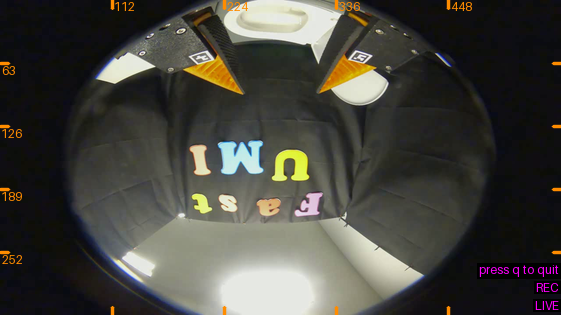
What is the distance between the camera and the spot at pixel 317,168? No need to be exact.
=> 126 centimeters
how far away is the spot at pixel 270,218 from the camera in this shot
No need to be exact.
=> 150 centimeters
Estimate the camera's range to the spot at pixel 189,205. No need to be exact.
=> 133 centimeters
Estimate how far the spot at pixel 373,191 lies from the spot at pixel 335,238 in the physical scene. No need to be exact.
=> 228 centimeters
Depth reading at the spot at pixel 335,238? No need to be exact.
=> 247 centimeters
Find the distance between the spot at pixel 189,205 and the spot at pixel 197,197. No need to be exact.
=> 24 centimeters
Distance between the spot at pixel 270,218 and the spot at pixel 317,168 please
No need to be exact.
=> 87 centimeters
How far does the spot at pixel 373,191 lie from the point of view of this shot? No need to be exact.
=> 112 centimeters
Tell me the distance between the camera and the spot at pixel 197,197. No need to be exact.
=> 129 centimeters
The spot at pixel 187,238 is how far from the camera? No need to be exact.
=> 198 centimeters
